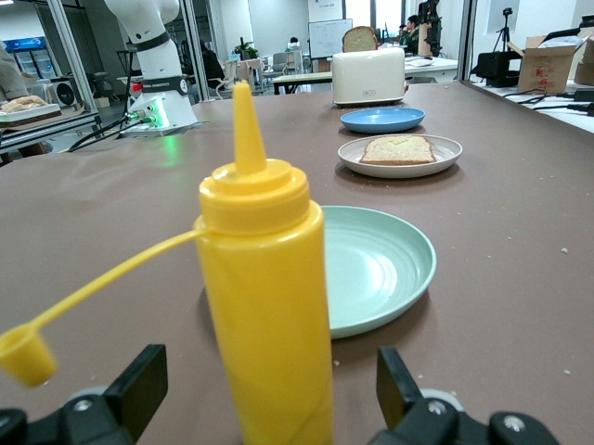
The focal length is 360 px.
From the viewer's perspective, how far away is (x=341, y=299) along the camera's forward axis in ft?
0.939

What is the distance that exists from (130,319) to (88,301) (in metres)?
0.059

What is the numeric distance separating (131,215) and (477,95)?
113.6 centimetres

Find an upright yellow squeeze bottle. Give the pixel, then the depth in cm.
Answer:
(270, 316), 12.5 cm

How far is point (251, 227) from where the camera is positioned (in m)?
0.112

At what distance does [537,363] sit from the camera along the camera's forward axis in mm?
223

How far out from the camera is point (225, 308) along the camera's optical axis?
4.98 inches

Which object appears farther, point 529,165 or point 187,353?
point 529,165

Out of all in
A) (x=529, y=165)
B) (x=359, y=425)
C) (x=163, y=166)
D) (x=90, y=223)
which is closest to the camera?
(x=359, y=425)

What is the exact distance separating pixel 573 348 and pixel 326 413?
0.180 m

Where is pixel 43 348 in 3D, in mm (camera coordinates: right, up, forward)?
(-60, -29, 83)

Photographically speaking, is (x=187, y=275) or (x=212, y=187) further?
(x=187, y=275)

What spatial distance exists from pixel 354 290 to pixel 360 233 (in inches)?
3.59

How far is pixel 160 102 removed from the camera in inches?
40.25

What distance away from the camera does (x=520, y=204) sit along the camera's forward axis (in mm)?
426

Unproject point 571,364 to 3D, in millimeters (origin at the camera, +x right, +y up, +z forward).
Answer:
(168, -87, 220)

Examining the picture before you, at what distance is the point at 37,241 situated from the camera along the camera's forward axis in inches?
17.72

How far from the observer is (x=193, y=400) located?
0.221 metres
